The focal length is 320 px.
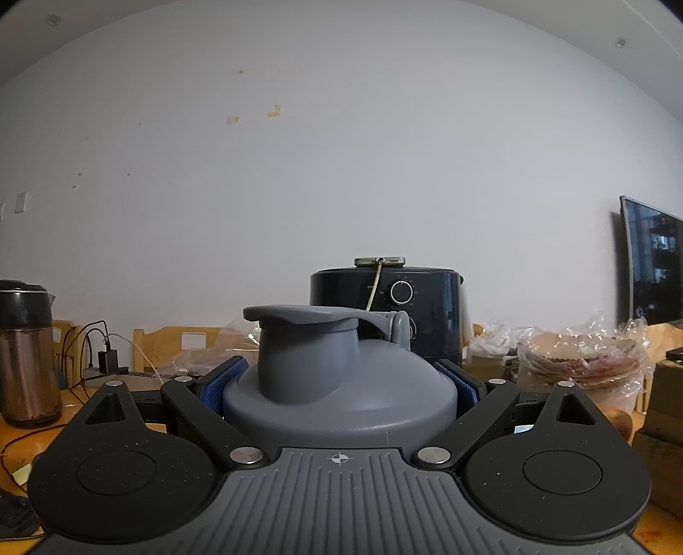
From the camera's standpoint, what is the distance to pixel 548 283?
0.979 meters

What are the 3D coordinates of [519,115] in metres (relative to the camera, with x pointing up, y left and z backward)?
(0.689, -0.720, -0.984)

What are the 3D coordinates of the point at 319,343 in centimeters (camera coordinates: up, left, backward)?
(-1.5, 0.5, -8.5)

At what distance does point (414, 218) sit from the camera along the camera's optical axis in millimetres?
947

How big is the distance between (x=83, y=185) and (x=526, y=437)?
135.5 cm

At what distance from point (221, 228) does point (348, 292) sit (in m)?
0.600

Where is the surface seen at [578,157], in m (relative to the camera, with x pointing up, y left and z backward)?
(0.565, -1.034, -0.999)

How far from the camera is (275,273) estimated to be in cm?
91.4

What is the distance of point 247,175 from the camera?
913 mm

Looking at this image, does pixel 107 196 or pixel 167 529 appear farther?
pixel 107 196

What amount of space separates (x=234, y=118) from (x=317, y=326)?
1.064 m

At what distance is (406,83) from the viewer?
95.6cm

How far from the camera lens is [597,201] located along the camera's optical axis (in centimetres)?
100.1

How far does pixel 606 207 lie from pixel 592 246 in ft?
0.779

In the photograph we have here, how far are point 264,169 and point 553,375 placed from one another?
3.011 ft

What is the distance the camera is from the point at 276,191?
919 mm

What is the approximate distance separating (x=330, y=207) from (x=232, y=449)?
35.79 inches

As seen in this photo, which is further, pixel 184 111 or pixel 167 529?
pixel 184 111

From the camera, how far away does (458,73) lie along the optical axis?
97.2cm

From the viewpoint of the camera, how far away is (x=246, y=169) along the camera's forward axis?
0.913 m

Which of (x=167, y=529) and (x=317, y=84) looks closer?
(x=167, y=529)
